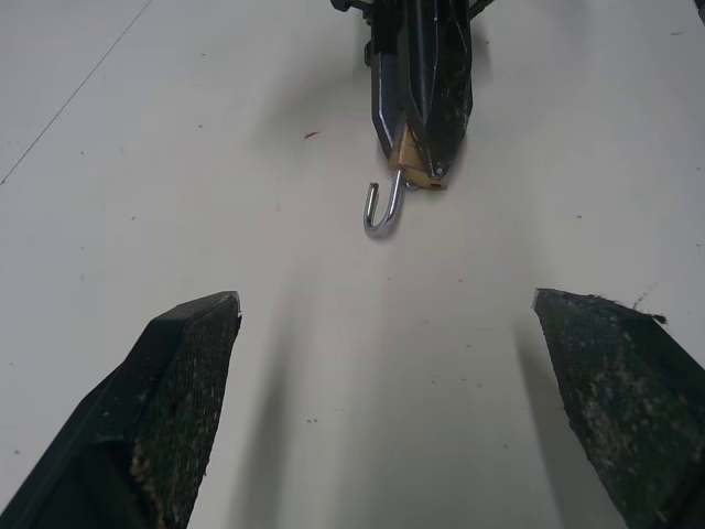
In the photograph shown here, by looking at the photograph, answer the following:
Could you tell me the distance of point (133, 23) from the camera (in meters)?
0.363

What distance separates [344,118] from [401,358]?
0.126m

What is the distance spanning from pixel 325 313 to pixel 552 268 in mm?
78

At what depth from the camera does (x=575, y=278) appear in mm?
139

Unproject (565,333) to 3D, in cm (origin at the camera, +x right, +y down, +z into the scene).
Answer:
(4.3, 1.4, 8.8)

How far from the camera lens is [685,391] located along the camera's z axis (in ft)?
0.198

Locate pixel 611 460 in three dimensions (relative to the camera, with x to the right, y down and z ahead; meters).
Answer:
(0.044, 0.033, 0.073)

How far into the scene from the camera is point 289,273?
17.0 centimetres

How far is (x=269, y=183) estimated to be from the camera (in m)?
0.201

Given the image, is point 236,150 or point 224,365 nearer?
point 224,365

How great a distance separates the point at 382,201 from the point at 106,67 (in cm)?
28.6

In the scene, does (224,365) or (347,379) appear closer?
(224,365)

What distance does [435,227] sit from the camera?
16.3 centimetres

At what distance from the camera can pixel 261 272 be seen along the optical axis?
0.174m

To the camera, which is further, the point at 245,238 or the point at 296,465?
the point at 245,238

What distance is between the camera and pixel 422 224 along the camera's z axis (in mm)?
166

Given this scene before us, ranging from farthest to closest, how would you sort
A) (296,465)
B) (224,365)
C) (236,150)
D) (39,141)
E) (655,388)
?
(39,141) → (236,150) → (296,465) → (224,365) → (655,388)

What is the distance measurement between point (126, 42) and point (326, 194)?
27.9 centimetres

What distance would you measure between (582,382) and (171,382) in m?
0.074

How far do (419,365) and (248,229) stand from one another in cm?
9.6

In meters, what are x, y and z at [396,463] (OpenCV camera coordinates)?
(0.012, 0.056, 0.124)

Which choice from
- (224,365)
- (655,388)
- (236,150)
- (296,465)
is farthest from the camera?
(236,150)

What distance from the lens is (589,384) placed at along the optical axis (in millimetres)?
80
